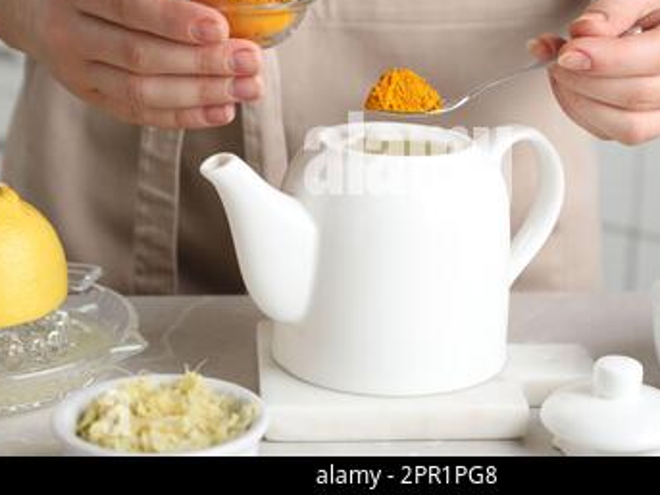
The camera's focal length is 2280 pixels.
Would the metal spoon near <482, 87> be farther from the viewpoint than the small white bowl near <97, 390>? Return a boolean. True
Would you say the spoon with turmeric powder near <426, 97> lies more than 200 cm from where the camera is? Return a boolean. False
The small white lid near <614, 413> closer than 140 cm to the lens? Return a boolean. True
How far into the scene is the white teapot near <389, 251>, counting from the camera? 108.1 cm, roughly.
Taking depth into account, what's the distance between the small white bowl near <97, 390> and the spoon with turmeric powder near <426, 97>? Close to 23.8 cm.
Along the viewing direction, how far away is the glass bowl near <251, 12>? That's 114.9 cm.
